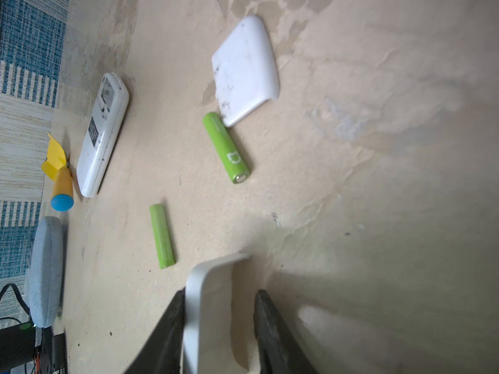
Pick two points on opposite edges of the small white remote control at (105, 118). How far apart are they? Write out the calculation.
Real span ~ 13.1 cm
Edges: (81, 193), (119, 78)
Apparent span = sqrt((119 - 81)**2 + (193 - 78)**2) = 121 px
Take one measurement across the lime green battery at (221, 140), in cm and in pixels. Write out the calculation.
Real span ~ 4.3 cm
Edges: (207, 114), (243, 181)
Apparent span = sqrt((243 - 207)**2 + (181 - 114)**2) = 76 px
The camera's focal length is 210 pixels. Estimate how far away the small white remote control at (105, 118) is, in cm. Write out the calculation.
Distance from the camera = focal length * real span / apparent span = 210 * 13.1 / 121 = 22.7 cm
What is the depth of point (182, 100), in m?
0.157
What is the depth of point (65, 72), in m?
0.461
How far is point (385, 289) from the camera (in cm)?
7.1
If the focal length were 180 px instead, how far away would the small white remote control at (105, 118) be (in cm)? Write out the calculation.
Distance from the camera = focal length * real span / apparent span = 180 * 13.1 / 121 = 19.5 cm
